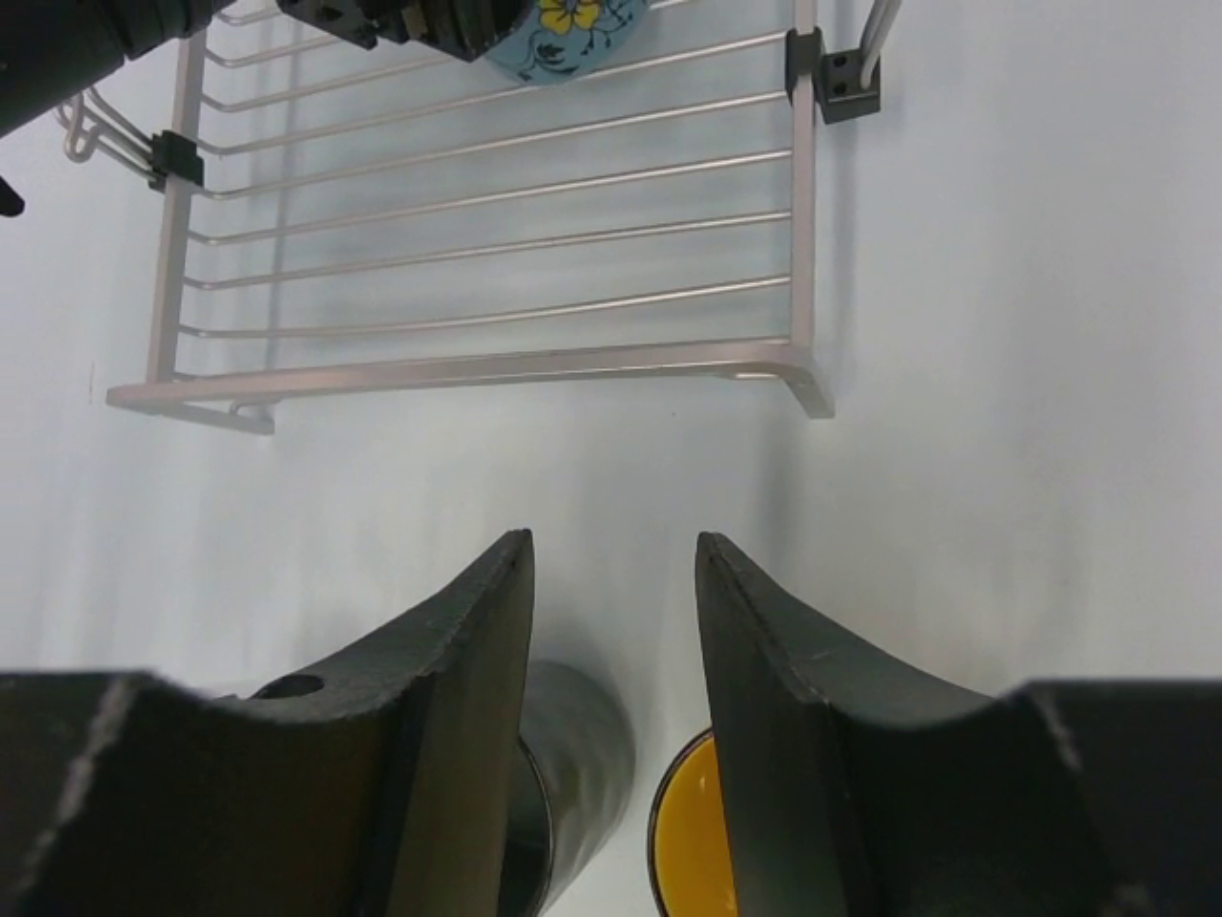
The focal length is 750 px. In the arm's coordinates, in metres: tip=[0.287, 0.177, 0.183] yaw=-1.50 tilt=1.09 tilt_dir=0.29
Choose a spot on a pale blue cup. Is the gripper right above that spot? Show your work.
Pale blue cup: pixel (562, 39)
Where the gripper would land: (780, 562)
Offset right in the image ≈ -0.057 m
Offset up in the image ≈ 0.195 m
Image right, in the arm's axes = (cos(yaw), sin(yaw)) = (cos(-1.50), sin(-1.50)) = (0.071, -0.997)
Image up, in the arm's axes = (-sin(yaw), cos(yaw)) = (0.997, 0.071)
Move = offset right · image right + offset up · image up = -0.057 · (0.071, -0.997) + 0.195 · (0.997, 0.071) = (0.190, 0.071) m
Target = tip + move = (0.287, 0.177) + (0.190, 0.071) = (0.477, 0.248) m
Distance to move = √(0.190² + 0.071²) = 0.203 m
Lined up (within 0.02 m)? 0.203 ≥ 0.02, so no
